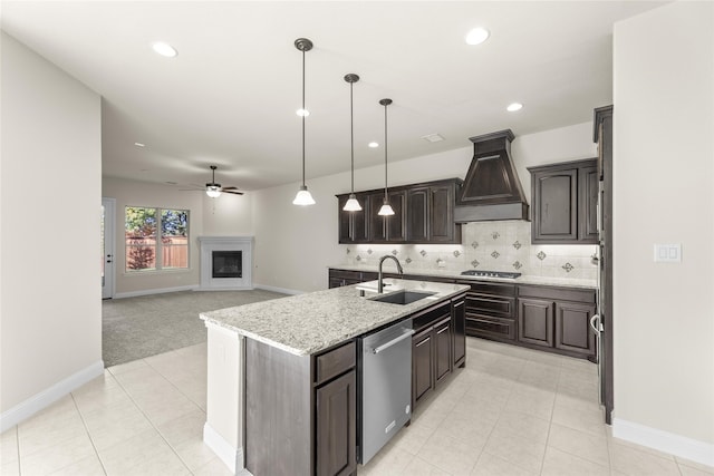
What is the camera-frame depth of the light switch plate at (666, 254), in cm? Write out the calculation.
Edge pixels: (653, 253), (682, 253)
True span across the line of sight ≈ 18.1 cm
Span in the image = 682 - 653 = 29 px
Focal length ≈ 300 px
Distance = focal length · true span / span in the image = 300 · 18.1 / 29 = 187.2 cm
